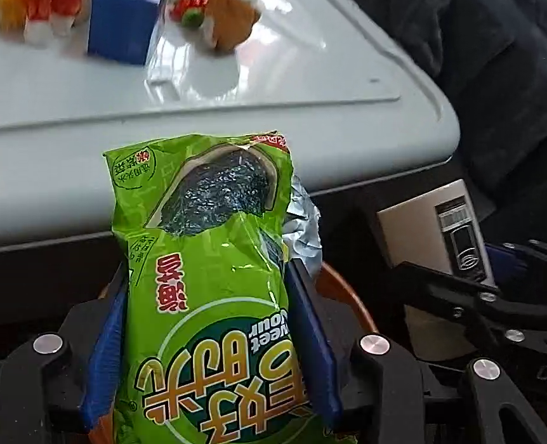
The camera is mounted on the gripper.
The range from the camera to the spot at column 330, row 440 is 8.8 centimeters.
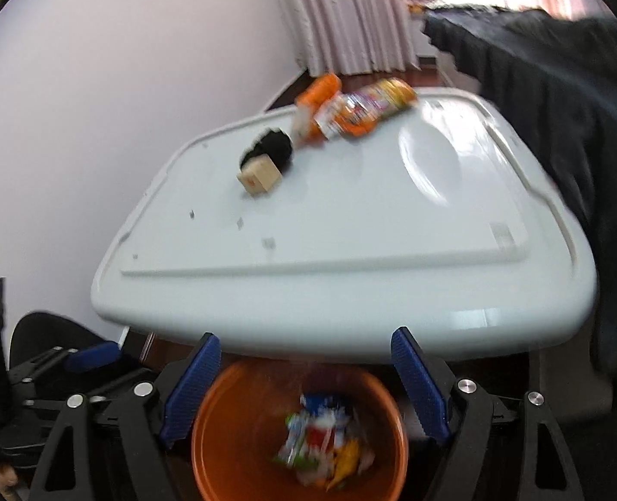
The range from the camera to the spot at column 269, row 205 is 30.4 centimeters.
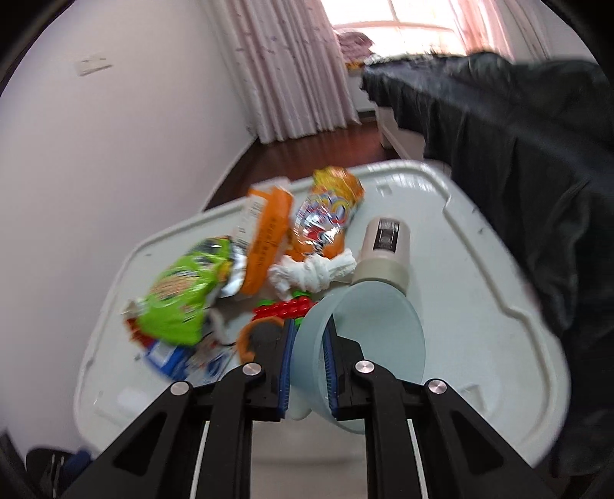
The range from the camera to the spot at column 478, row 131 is 22.2 centimeters.
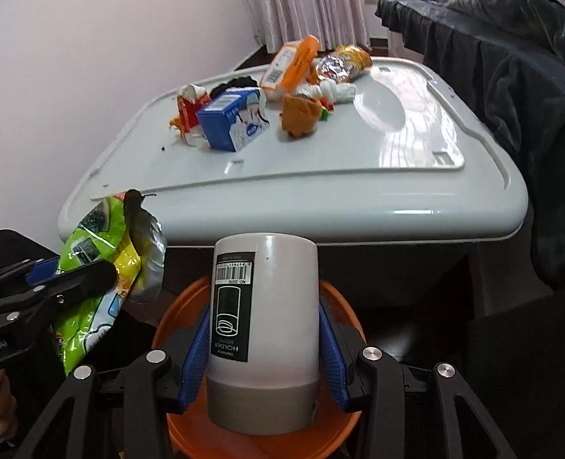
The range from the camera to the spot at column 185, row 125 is 31.3 centimeters.
